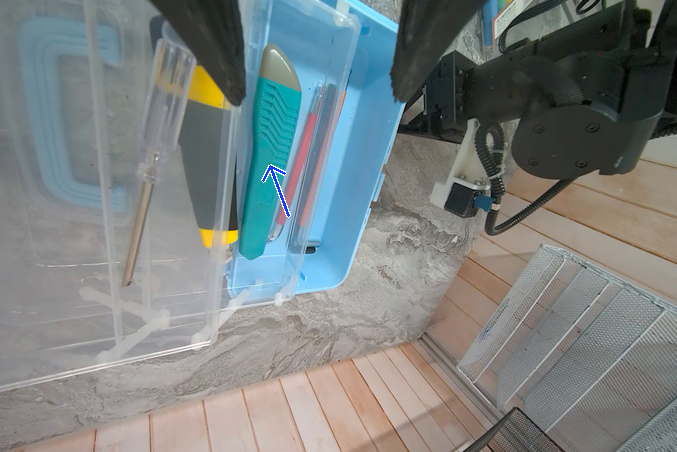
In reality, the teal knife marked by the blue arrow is 1 inch wide.
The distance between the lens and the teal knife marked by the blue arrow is 8 inches.
